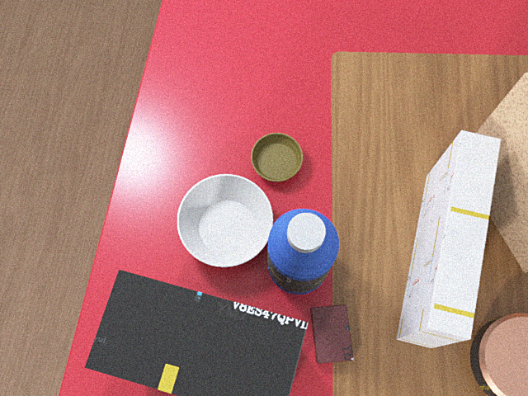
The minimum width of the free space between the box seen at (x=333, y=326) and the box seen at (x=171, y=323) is 18 millimeters.
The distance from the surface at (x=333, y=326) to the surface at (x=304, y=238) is 144 millimeters.
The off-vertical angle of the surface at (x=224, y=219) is 90 deg.
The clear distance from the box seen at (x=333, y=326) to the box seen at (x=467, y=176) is 45 millimeters.
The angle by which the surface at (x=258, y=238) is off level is 60 deg.
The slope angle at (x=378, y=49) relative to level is 1 deg.
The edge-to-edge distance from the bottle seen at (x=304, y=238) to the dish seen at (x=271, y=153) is 54 millimeters.
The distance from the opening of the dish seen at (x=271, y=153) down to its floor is 13 millimeters.
